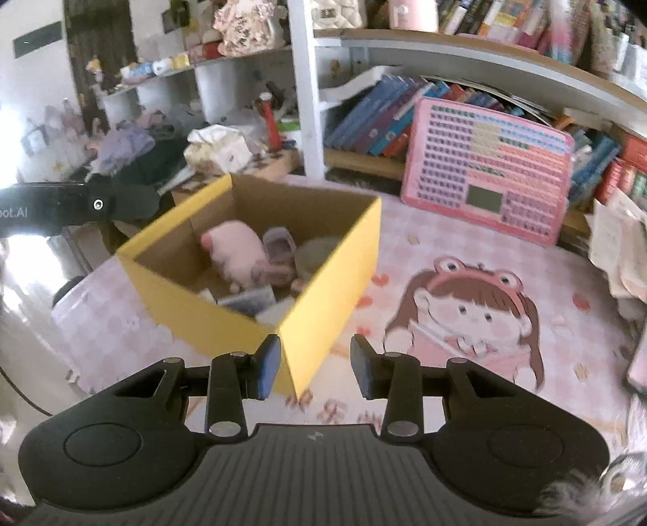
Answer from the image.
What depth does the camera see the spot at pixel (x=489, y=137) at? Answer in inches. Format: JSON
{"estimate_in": 17.4}
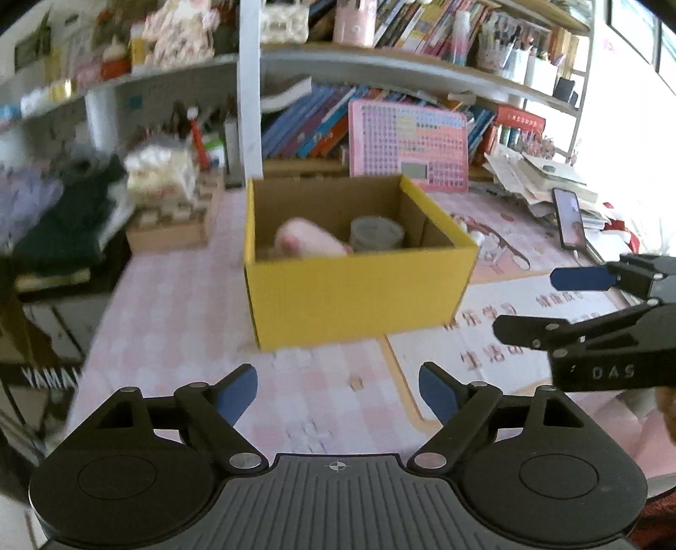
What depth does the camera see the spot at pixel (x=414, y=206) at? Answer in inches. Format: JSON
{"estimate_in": 17.4}
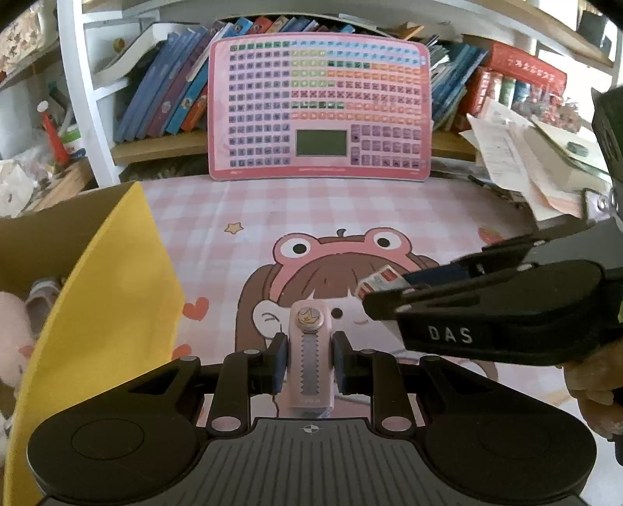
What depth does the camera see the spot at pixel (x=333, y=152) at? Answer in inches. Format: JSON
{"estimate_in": 14.8}
